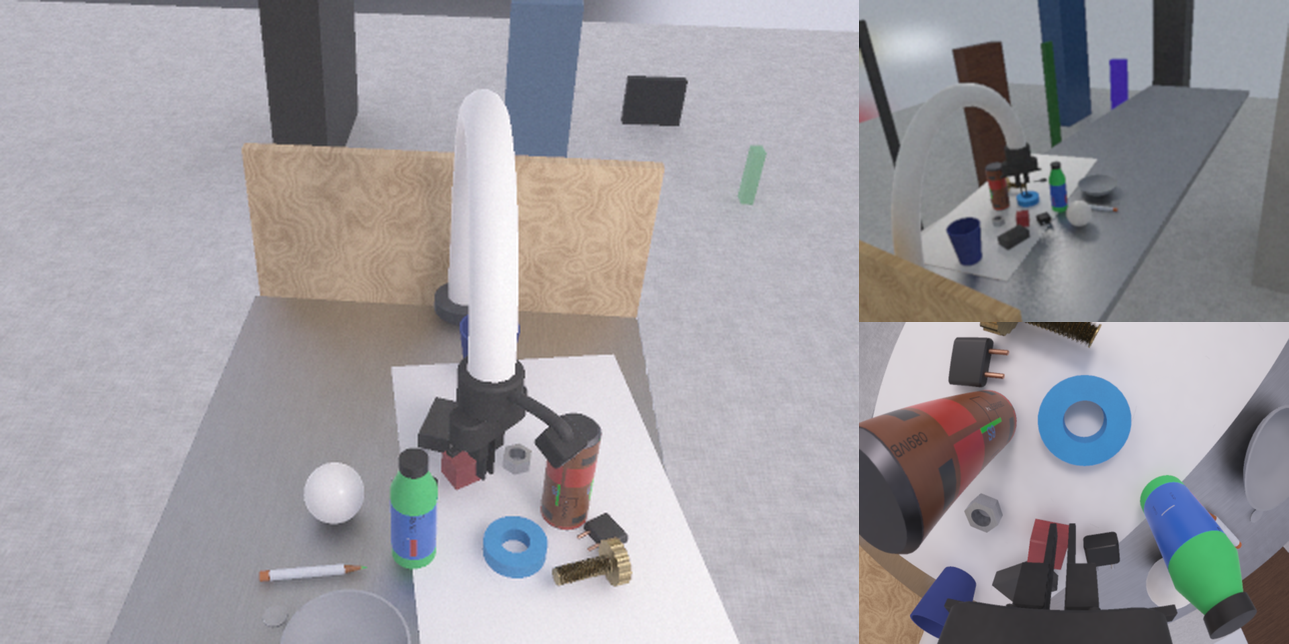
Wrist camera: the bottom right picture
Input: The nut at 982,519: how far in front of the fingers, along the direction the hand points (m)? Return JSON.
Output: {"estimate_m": 0.052}
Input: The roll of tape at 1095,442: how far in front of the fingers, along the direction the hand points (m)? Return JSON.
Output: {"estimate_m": 0.042}
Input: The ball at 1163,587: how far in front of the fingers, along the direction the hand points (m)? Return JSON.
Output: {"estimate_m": 0.012}
